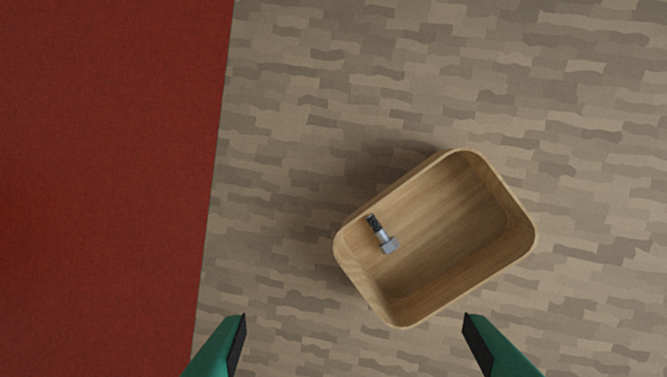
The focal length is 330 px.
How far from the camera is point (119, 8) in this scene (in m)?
1.047

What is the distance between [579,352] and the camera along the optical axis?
0.943 ft

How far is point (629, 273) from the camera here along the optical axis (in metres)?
0.276

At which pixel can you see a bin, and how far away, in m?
(435, 237), 0.293 m

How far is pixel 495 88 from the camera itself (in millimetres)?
277

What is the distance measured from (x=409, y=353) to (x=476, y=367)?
0.199 feet

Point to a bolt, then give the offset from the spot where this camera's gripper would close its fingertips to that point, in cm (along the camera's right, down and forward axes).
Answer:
(382, 236), offset (3.5, -0.4, 17.4)

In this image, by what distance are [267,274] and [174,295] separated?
96.6 centimetres

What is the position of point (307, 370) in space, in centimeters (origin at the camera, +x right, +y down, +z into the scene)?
(-2.5, 18.0, 32.6)

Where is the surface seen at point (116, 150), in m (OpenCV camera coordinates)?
(-0.724, -0.127, 1.096)

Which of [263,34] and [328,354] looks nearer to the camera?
[263,34]

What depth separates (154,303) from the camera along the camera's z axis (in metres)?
1.130

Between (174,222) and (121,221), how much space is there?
0.194 meters

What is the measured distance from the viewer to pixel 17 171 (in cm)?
115.9

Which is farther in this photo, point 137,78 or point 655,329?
point 137,78

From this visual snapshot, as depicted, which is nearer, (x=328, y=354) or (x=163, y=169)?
(x=328, y=354)

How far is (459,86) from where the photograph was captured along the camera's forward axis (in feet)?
0.922

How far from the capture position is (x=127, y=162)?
3.590 ft

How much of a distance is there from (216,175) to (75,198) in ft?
3.691
